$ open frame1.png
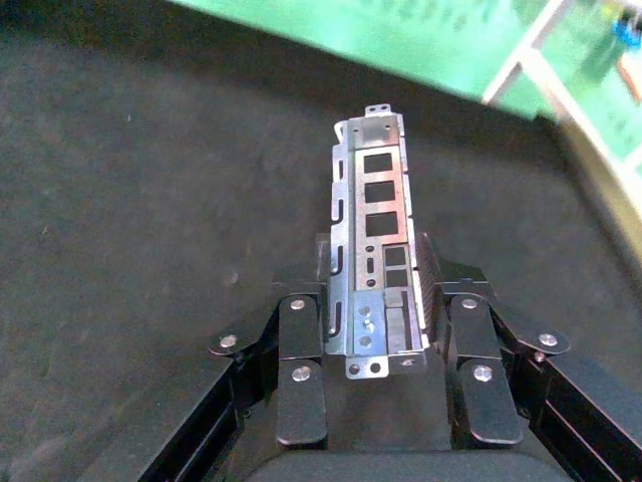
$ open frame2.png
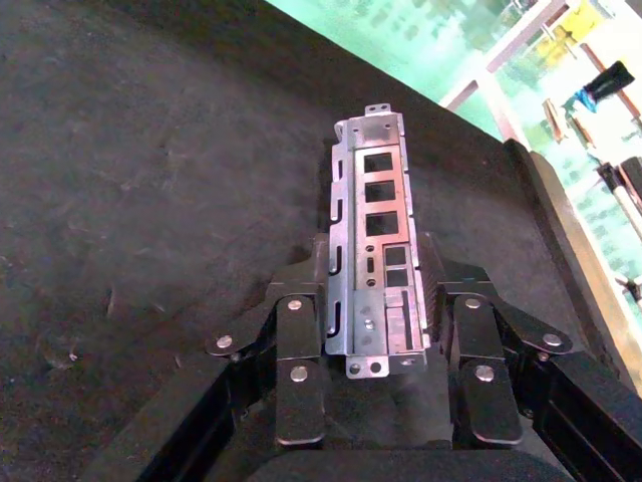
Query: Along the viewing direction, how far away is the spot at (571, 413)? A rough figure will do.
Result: 9 cm.
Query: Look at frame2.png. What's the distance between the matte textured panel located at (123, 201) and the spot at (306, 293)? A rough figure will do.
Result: 7 cm.
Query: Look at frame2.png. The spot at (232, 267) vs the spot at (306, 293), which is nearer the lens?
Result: The spot at (306, 293).
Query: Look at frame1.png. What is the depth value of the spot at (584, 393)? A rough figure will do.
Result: 8 cm.
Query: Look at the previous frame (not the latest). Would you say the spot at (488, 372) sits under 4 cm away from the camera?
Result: Nope.
